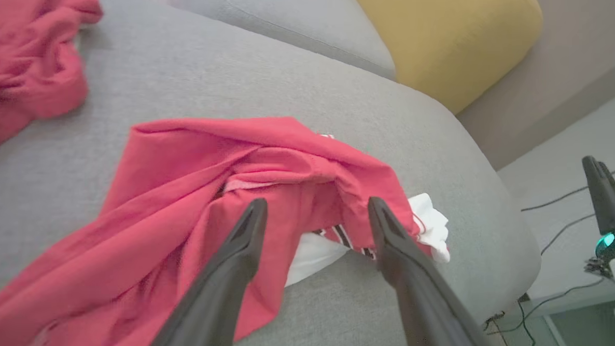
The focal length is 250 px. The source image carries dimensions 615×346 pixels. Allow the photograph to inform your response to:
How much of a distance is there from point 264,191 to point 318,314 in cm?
11.9

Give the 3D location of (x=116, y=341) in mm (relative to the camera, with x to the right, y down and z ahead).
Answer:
(-106, 93, 134)

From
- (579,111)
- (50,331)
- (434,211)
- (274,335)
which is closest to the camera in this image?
(50,331)

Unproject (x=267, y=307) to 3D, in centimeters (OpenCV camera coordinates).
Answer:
(-3.0, 9.9, 18.2)

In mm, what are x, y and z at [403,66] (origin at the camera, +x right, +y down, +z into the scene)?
(305, -338, 803)

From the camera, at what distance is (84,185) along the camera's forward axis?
0.172 m

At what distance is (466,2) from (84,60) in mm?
838

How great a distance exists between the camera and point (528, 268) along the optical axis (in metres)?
0.454

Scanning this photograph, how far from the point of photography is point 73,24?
208 millimetres

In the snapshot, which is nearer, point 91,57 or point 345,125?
point 91,57

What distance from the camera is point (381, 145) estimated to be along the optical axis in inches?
14.49

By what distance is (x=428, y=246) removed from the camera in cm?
24.5

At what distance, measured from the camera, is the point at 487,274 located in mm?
357

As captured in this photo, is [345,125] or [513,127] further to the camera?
[513,127]

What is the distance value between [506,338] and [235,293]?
114.5 cm

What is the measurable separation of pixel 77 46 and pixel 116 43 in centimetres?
3.6

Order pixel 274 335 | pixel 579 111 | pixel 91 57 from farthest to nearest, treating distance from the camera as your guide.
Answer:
pixel 579 111 > pixel 91 57 > pixel 274 335

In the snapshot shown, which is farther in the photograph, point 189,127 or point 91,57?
point 91,57

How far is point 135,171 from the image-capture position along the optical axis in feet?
0.490

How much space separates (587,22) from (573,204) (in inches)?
23.14

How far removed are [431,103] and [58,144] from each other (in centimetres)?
69.9

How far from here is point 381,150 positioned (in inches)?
14.19

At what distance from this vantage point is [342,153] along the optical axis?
0.193 m
